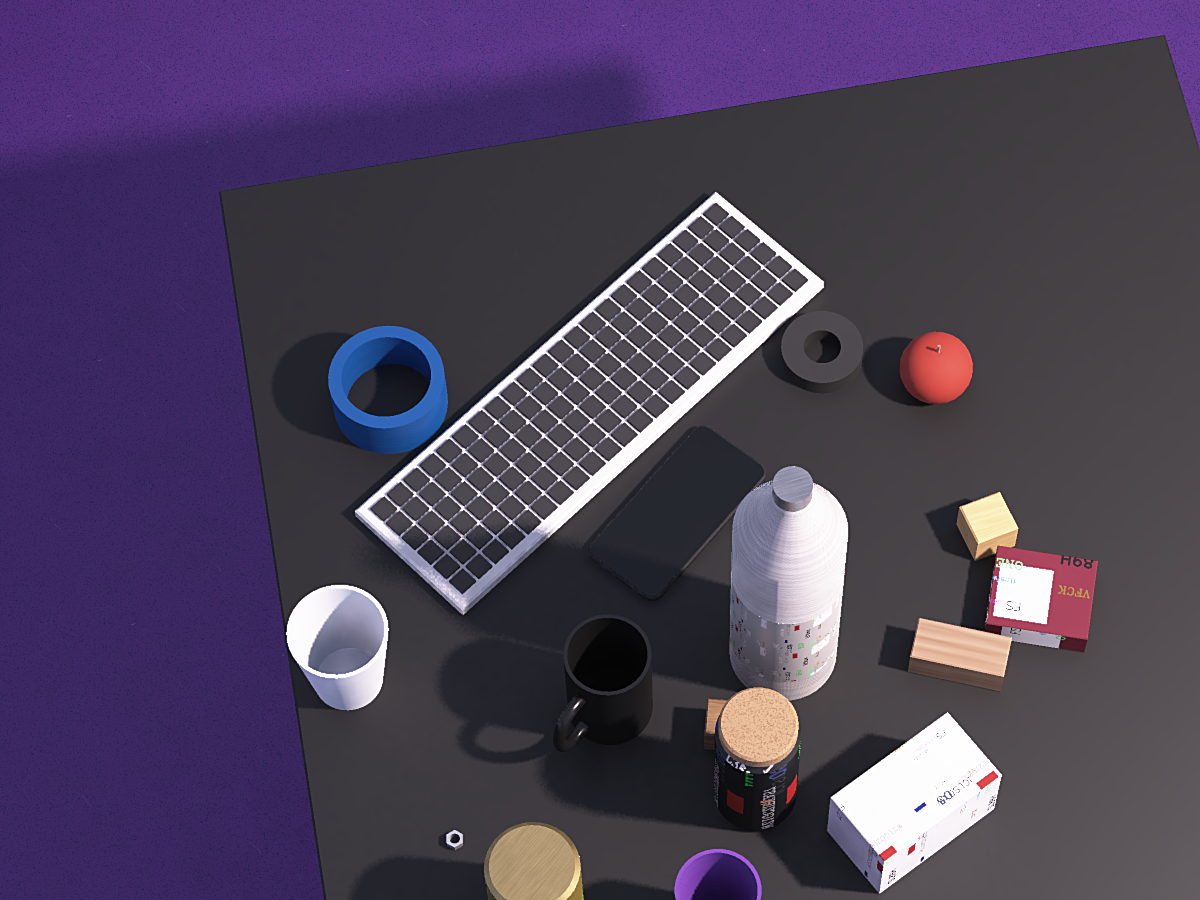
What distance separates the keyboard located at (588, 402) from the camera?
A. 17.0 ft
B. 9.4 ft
B
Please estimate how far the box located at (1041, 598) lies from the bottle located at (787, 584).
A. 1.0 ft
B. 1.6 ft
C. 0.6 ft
A
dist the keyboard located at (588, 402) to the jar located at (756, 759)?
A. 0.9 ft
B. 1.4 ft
B
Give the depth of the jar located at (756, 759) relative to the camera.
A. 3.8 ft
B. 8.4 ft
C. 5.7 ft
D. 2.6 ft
B
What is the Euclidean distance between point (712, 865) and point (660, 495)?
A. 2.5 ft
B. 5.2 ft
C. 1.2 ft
C
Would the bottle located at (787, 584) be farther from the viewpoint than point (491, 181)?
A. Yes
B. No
B
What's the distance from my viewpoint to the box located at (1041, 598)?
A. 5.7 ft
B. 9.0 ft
B
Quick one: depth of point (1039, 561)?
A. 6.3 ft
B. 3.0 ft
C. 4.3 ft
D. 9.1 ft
D
